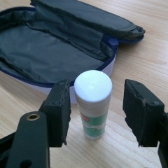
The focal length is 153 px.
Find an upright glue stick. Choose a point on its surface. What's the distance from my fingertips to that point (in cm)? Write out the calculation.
Where the fingertips would meet: pixel (97, 92), depth ≈ 11.2 cm
Upright glue stick: pixel (93, 101), depth ≈ 8.6 cm
Ahead = object depth − fingertip depth = 8.6 − 11.2 = -2.6 cm
Right of the fingertips ≈ -0.4 cm
Down from the fingertips ≈ 0.4 cm
Straight-line distance = √(ahead² + right² + down²) = √((-2.6)² + (-0.4)² + 0.4²) = 2.7 cm
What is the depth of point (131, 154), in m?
0.163
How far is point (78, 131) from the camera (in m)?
0.181
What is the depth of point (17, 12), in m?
0.273
